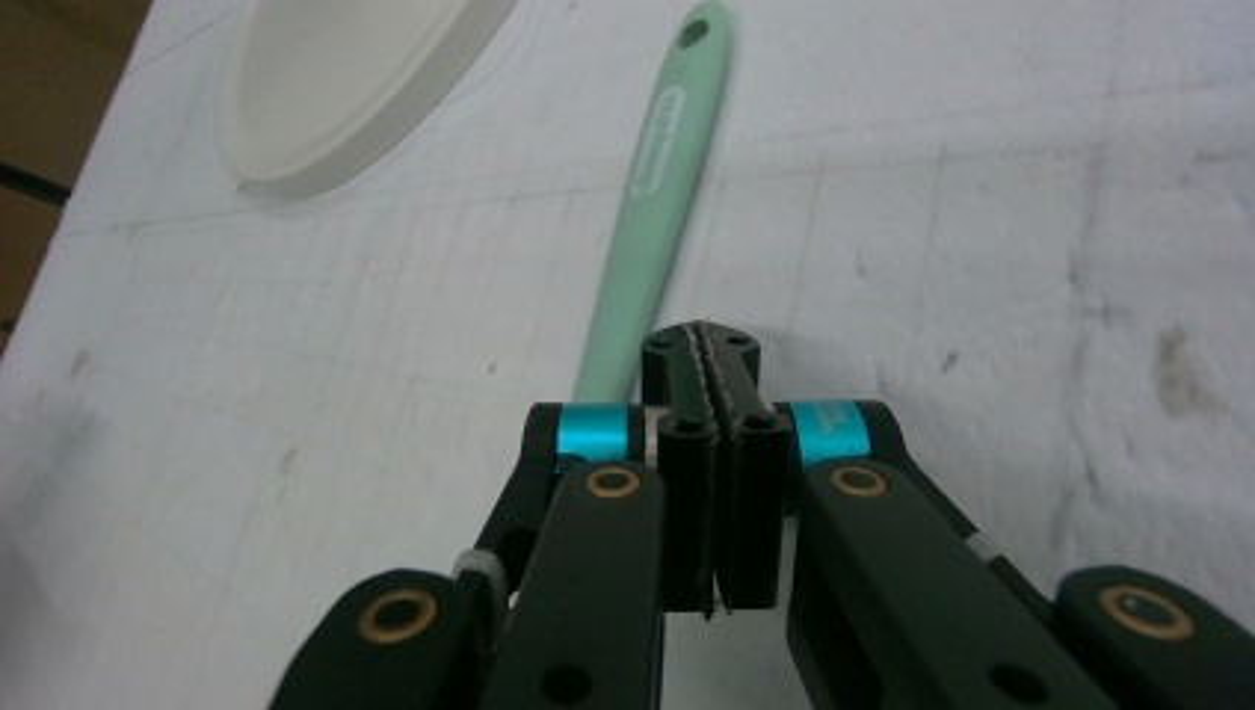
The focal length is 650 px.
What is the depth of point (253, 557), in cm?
18.2
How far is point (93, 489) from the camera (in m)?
0.272
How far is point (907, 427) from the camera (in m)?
0.090
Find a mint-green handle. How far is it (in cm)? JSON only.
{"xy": [682, 110], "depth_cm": 12.7}
